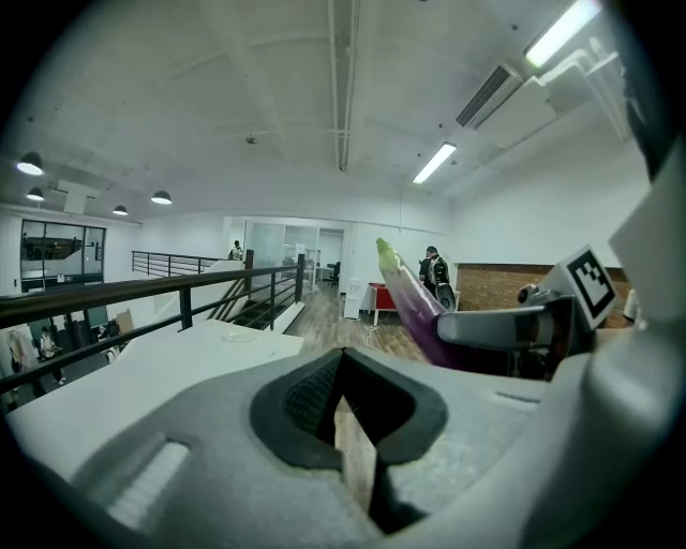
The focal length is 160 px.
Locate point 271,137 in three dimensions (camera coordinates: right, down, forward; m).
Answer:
(-1.467, -2.782, 2.600)

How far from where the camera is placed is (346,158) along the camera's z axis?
3.105 m

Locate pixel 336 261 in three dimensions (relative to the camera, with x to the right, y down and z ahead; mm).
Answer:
(-256, -424, 5985)

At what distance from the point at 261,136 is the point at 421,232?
4276 mm

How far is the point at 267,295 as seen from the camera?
411.8 cm

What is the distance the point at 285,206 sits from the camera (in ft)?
11.975

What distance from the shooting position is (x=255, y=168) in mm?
3460

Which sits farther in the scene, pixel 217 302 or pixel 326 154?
pixel 326 154

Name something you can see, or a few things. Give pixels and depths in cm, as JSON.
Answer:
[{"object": "eggplant", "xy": [413, 305], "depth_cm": 14.0}]

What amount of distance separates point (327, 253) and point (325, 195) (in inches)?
101.72

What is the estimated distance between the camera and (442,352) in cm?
11.3

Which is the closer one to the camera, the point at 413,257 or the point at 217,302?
the point at 217,302

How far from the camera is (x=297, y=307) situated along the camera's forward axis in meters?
3.518

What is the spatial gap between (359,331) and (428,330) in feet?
9.195

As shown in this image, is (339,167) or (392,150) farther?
(339,167)

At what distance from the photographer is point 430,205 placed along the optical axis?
371.9 cm

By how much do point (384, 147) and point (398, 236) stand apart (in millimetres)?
2004

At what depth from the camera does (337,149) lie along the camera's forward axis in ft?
9.242
